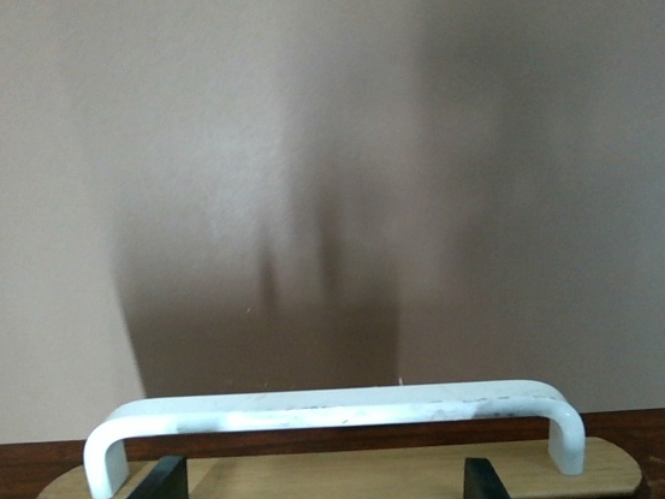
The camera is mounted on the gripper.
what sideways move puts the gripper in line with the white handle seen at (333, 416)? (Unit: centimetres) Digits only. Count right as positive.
0.3
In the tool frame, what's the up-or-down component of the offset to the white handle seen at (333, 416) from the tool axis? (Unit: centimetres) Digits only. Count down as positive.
-2.3
